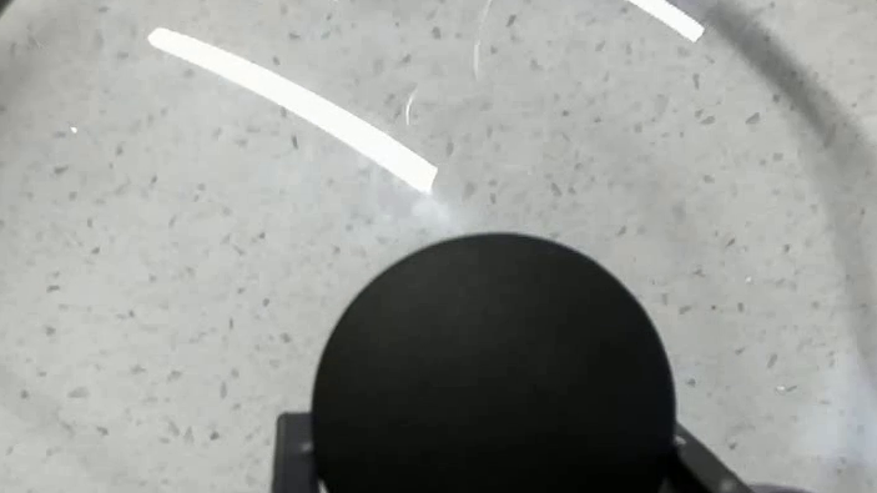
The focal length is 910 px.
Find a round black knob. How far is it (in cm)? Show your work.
Position in the image: (494, 385)
Opposite edges: (313, 414), (674, 414)
Size in pixels = 674 − 313 = 361 px
Physical size ≈ 5.8 cm
Distance = focal length × physical size ÷ size in pixels = 910 × 5.8 ÷ 361 = 14.6 cm
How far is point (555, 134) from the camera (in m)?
0.24
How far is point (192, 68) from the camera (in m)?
0.24
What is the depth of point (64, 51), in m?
0.23
